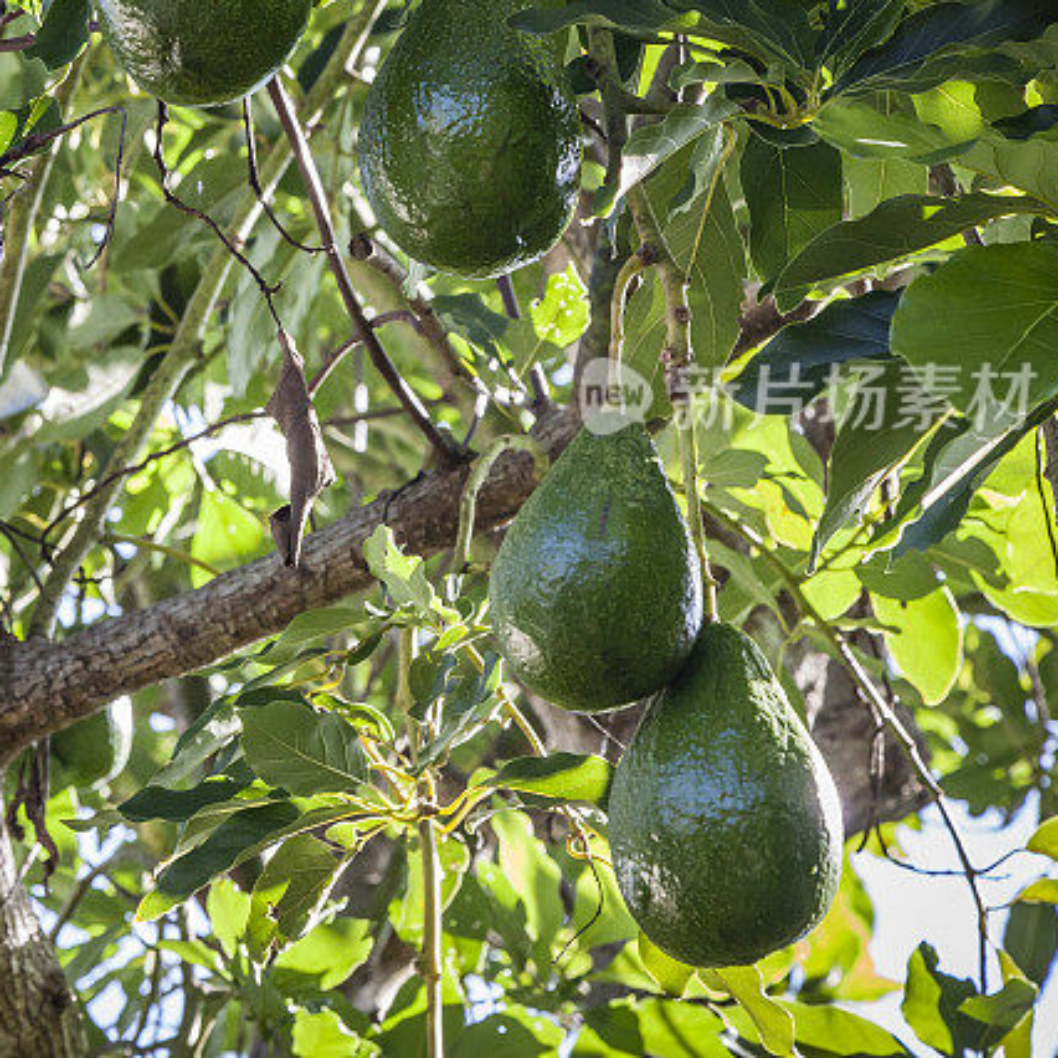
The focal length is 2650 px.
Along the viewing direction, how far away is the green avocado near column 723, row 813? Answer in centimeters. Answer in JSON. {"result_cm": 90.6}
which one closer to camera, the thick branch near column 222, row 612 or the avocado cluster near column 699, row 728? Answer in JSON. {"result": "avocado cluster"}
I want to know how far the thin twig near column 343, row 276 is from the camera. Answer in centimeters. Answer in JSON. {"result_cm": 113.6}
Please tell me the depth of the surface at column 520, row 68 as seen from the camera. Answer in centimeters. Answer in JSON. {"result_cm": 91.4}
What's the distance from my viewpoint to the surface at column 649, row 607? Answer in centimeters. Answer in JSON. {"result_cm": 92.3}
